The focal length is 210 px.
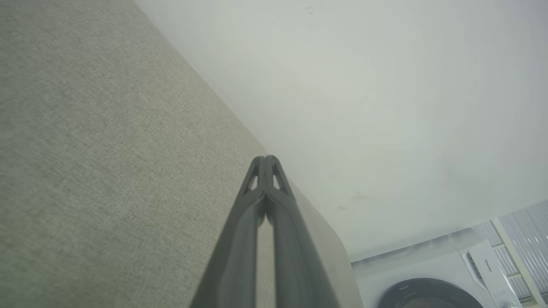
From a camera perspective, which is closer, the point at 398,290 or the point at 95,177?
the point at 95,177

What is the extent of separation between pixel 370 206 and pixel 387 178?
178mm

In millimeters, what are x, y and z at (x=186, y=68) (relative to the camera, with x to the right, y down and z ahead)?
(-152, -138, 369)

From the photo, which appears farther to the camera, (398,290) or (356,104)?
(398,290)

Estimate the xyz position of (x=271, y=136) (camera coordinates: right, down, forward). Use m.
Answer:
(-0.007, -0.036, 0.721)

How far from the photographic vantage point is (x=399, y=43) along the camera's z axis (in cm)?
55.8

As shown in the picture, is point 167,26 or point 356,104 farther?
point 356,104

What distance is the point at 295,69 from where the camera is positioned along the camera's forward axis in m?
0.597

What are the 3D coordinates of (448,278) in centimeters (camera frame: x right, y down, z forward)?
(80.2, 60.6, 91.0)

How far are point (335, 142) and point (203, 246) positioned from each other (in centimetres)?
61.5

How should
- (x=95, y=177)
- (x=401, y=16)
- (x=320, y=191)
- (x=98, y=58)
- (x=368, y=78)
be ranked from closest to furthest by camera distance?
(x=95, y=177) < (x=98, y=58) < (x=401, y=16) < (x=368, y=78) < (x=320, y=191)

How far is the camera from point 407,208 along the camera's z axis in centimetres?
95.8

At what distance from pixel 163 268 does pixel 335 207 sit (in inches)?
34.69

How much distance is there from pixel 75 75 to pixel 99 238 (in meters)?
0.145

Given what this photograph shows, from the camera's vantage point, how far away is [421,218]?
1.003 meters

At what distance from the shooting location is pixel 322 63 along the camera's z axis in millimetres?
587

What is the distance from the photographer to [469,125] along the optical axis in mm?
710

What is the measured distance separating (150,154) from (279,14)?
479mm

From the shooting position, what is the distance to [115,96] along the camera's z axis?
205 mm

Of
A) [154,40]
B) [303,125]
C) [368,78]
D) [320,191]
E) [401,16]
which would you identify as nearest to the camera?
[154,40]

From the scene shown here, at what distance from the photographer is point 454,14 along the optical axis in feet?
1.700

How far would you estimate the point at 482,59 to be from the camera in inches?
23.02

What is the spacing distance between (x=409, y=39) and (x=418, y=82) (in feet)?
0.444
